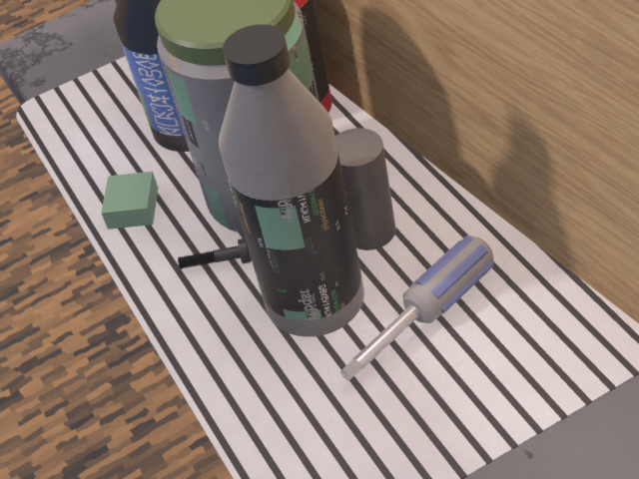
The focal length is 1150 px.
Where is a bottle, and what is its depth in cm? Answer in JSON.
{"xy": [289, 189], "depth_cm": 56.9}
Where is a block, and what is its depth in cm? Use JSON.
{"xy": [130, 200], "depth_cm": 73.3}
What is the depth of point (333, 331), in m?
0.66
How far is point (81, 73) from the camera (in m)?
0.86
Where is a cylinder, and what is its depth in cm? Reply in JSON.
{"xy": [366, 187], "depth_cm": 65.5}
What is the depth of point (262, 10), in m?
0.62
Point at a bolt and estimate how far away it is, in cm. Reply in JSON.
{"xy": [217, 255], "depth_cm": 69.5}
